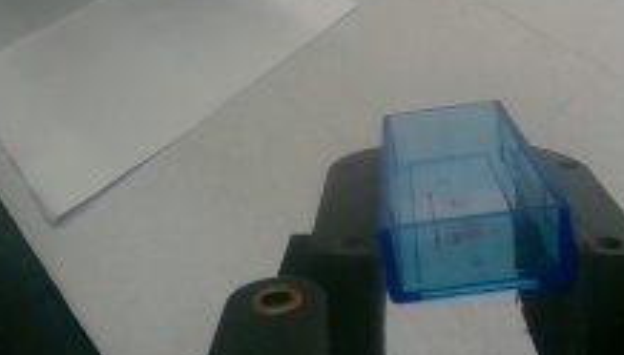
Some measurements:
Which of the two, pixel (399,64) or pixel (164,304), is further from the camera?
Of pixel (399,64) and pixel (164,304), the one sitting further away is pixel (399,64).
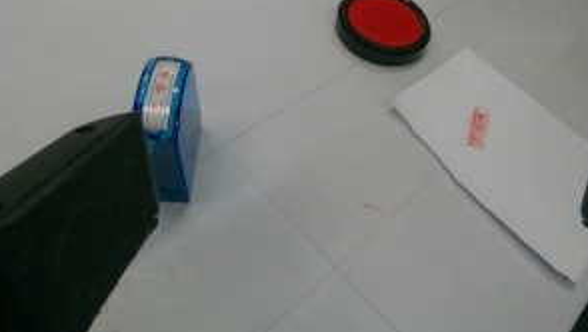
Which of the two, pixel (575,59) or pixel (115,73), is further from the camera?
Of pixel (575,59) and pixel (115,73), the one sitting further away is pixel (575,59).
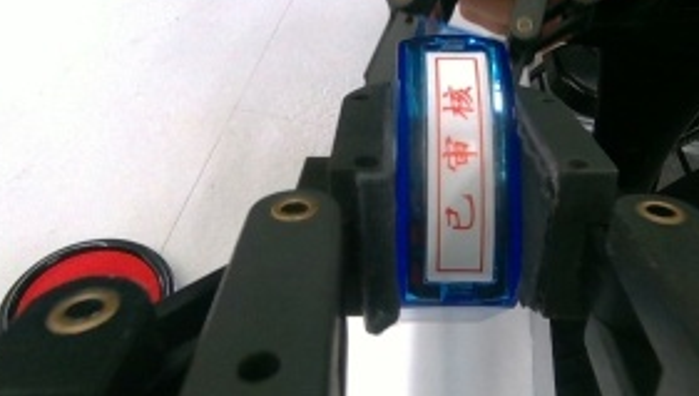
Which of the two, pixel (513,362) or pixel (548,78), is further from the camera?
Of pixel (513,362) and pixel (548,78), the one sitting further away is pixel (548,78).
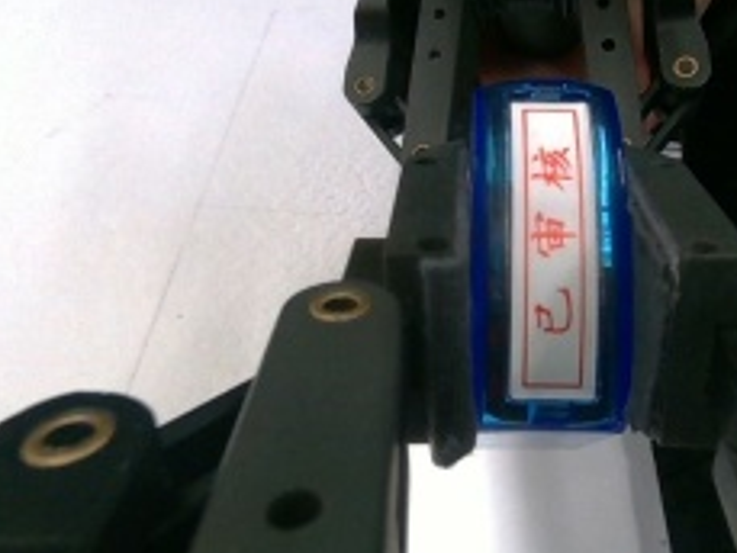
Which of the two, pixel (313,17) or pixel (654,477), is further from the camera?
Of pixel (313,17) and pixel (654,477), the one sitting further away is pixel (313,17).
